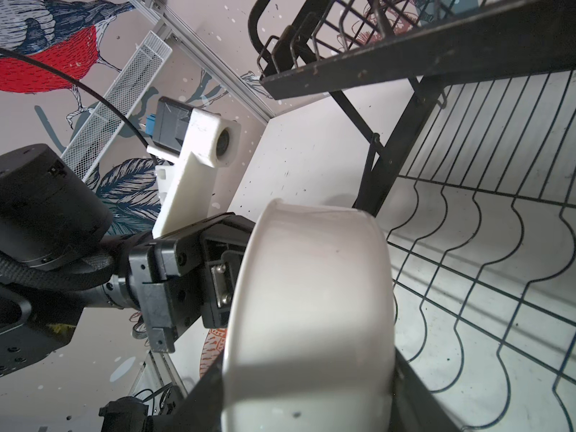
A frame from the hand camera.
In this image, the depth of the spot at pixel (502, 271) is roughly 209 millimetres.
The vector from the spot at pixel (502, 271) to the spot at pixel (540, 292) has a length of 29 millimetres.
Of the spot at pixel (540, 292) and the spot at pixel (145, 349), nearest the camera position is the spot at pixel (540, 292).
From the look of it, the spot at pixel (505, 256) is 211 millimetres from the camera.
Checking the spot at pixel (361, 189) against the spot at pixel (462, 391), the one with less depth is the spot at pixel (462, 391).
The straight-line distance between the spot at pixel (270, 362) and the spot at pixel (145, 349) is 824 millimetres.
Measured from the camera, the spot at pixel (270, 362) is 72 millimetres away.
Taking depth into account, the spot at pixel (462, 391) and the spot at pixel (505, 256) are 121 millimetres apart.
